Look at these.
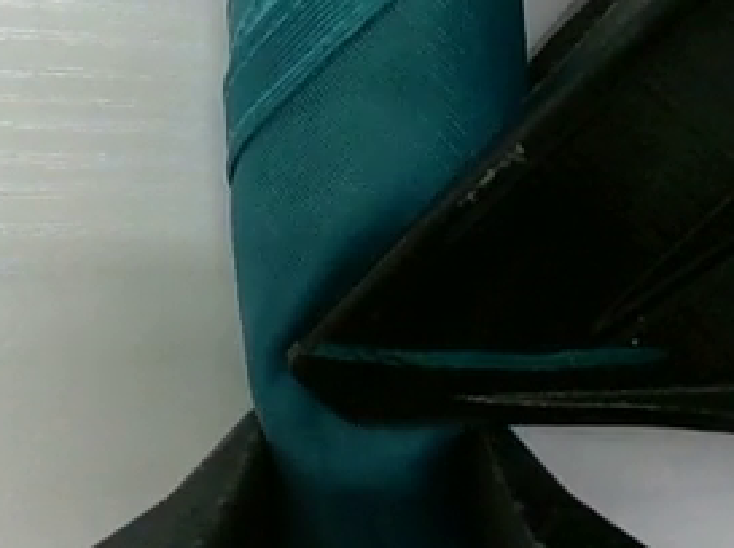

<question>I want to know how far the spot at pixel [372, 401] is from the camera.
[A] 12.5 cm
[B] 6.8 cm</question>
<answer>A</answer>
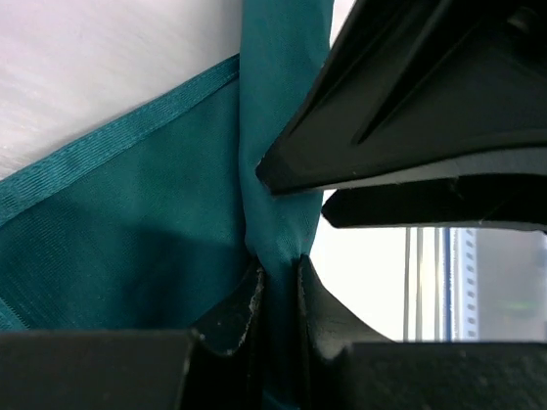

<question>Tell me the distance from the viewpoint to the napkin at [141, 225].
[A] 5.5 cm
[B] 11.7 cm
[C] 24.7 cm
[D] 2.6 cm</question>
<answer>B</answer>
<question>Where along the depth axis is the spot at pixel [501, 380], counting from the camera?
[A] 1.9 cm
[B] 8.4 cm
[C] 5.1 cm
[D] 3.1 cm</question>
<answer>D</answer>
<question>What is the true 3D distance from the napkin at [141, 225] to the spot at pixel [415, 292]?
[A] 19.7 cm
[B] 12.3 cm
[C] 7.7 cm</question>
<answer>A</answer>
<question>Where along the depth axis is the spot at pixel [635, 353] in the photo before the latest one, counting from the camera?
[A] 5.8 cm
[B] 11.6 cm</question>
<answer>B</answer>
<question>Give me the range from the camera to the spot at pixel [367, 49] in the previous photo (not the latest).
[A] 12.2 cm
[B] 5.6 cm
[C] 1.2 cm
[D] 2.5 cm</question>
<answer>A</answer>
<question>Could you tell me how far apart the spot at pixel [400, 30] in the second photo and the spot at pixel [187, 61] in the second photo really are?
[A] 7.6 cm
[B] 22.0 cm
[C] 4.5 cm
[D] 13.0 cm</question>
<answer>A</answer>
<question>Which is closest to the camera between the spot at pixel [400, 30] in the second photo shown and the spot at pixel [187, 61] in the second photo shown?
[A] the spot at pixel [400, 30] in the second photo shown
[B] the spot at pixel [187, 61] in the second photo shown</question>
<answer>A</answer>
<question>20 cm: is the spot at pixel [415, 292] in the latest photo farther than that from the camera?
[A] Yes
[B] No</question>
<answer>A</answer>
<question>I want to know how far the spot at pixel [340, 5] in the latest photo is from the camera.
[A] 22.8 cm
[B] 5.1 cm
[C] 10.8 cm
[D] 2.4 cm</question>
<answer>A</answer>
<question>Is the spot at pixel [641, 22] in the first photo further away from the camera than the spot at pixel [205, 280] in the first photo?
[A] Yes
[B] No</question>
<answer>B</answer>
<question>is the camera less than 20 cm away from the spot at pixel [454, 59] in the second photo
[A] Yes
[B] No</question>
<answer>A</answer>
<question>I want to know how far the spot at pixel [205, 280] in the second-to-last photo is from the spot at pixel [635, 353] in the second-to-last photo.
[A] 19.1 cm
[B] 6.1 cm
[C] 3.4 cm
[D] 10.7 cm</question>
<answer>B</answer>
